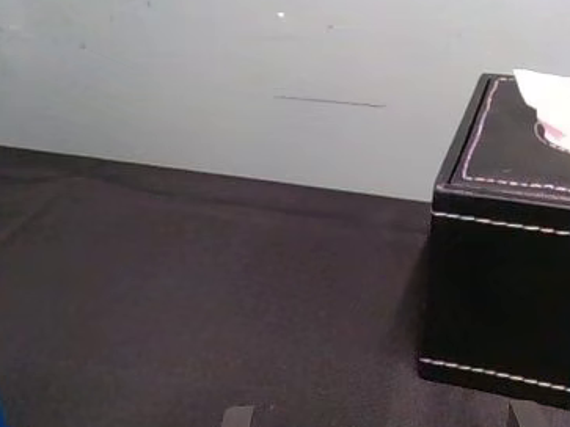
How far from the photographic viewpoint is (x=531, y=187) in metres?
0.21

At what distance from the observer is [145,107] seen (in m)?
0.77

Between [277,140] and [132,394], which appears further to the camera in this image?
[277,140]

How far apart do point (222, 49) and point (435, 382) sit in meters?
0.51

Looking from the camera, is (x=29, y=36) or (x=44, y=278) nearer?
(x=44, y=278)

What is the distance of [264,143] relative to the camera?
72.5 cm

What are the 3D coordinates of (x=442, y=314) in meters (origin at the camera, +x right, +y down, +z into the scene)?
(0.063, 0.041, 0.241)

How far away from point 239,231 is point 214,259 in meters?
0.03

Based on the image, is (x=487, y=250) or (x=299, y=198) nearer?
(x=487, y=250)

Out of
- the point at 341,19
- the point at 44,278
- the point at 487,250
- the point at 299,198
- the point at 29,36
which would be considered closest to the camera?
the point at 487,250

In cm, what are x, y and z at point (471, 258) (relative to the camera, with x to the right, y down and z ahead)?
(6.9, 1.7, 22.3)

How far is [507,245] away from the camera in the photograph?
0.21 metres

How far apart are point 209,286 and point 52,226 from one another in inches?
4.89

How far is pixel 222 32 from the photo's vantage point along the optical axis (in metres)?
0.67

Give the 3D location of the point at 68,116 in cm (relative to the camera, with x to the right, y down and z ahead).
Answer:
(-27.6, -12.3, 82.5)

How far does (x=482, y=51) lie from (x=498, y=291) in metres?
0.41

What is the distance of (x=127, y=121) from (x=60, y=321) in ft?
1.67

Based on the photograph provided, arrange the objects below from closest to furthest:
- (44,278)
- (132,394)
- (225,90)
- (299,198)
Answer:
(132,394)
(44,278)
(299,198)
(225,90)

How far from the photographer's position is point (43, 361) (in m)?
0.29

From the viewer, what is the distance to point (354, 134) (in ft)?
2.21

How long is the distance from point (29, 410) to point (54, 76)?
2.012ft

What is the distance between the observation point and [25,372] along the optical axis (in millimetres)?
286

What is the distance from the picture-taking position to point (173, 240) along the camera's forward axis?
370 mm
